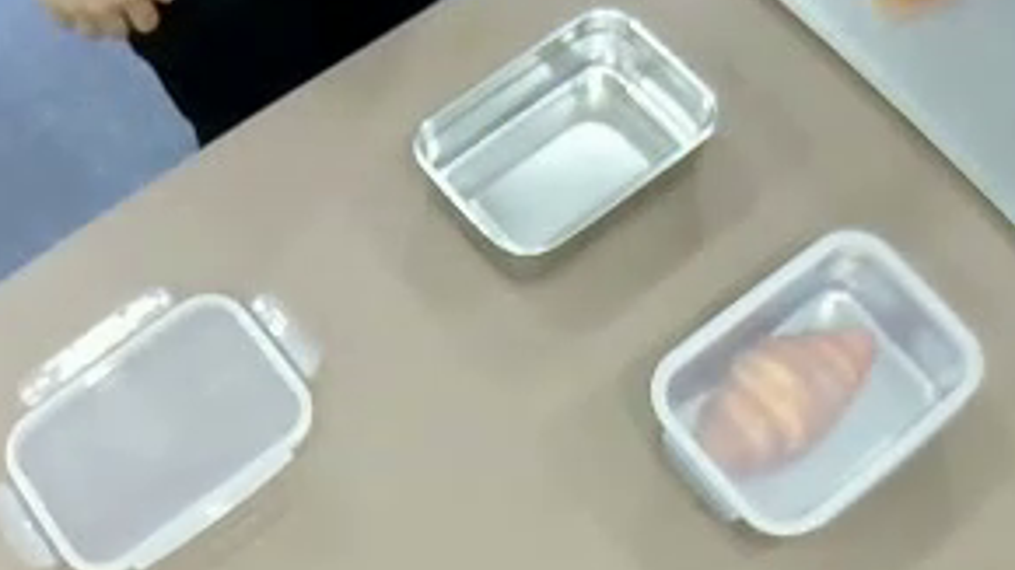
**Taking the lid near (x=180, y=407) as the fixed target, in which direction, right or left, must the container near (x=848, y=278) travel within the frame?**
left

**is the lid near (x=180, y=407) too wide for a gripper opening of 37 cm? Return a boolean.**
false

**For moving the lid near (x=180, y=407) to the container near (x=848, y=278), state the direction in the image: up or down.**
up

